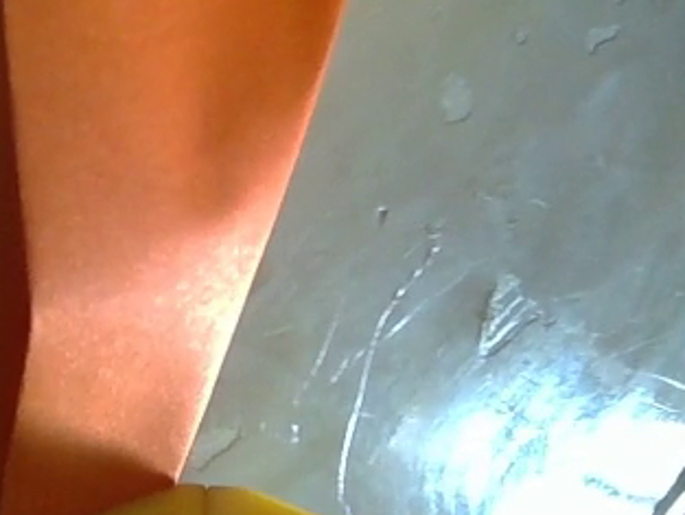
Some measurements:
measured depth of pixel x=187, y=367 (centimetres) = 8.7
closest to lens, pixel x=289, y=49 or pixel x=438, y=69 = pixel x=289, y=49
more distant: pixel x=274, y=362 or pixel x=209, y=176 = pixel x=274, y=362
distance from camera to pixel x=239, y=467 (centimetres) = 10.5
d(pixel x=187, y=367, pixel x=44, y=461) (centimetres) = 1.7
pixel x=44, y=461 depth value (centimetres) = 7.5
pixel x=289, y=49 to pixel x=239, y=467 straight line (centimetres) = 5.0
